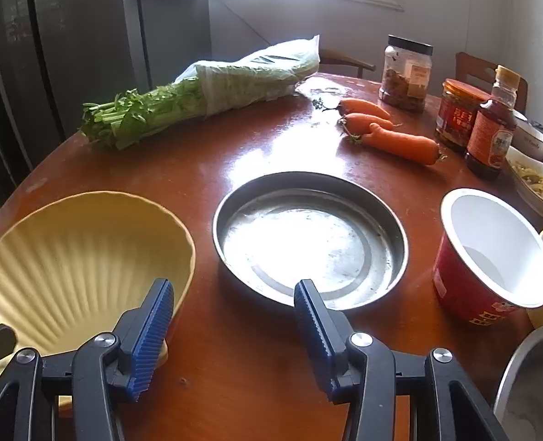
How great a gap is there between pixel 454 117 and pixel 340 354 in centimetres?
41.3

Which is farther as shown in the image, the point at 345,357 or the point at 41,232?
the point at 41,232

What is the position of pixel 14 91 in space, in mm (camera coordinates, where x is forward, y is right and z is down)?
(824, -1210, -623)

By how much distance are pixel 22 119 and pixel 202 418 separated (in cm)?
156.5

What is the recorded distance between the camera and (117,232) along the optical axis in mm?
174

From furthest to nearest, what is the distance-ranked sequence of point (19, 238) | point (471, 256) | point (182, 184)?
point (182, 184) > point (471, 256) > point (19, 238)

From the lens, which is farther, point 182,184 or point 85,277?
point 182,184

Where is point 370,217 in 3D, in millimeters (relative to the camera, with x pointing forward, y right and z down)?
(226, 82, -2)

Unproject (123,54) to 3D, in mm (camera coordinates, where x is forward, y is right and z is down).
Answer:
(664, -436, -508)

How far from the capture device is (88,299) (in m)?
0.15

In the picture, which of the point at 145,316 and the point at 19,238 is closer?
the point at 145,316

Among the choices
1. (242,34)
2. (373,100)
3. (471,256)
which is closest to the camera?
(471,256)

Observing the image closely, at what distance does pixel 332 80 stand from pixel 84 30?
79.3cm

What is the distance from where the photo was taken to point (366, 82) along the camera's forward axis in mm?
615

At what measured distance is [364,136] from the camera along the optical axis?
1.071 ft

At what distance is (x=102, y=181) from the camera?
0.26 meters

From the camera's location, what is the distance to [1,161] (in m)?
1.00

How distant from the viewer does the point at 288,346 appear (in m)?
0.15

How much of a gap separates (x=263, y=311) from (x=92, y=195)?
14.3 cm

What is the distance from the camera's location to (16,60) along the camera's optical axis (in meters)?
0.71

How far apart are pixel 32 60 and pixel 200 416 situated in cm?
132.4

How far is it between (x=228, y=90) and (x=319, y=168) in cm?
17.3

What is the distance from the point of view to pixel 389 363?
7.0cm
